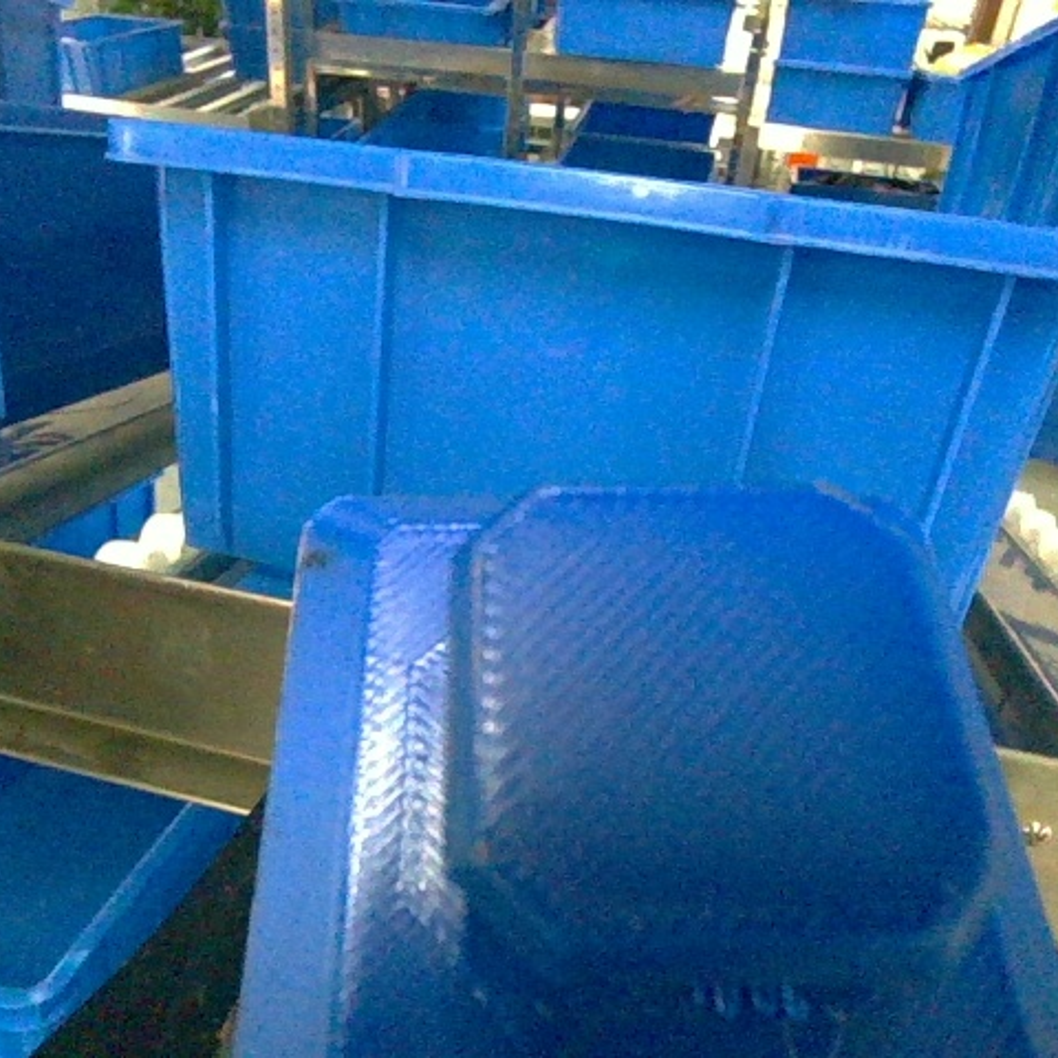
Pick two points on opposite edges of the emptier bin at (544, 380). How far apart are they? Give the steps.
Actual size ≈ 31.0 cm
Opposite edges: (173, 340), (1032, 434)
Size in the image = sqrt((1032 - 173)^2 + (434 - 340)^2) = 864 px
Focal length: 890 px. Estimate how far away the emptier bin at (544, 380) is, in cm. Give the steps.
Depth = focal length * actual size / size in the image = 890 * 31.0 / 864 = 31.9 cm
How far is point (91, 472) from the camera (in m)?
0.44
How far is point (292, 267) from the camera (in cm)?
32.6
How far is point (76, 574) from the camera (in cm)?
31.9
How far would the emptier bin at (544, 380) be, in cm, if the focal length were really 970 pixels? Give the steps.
Depth = focal length * actual size / size in the image = 970 * 31.0 / 864 = 34.8 cm
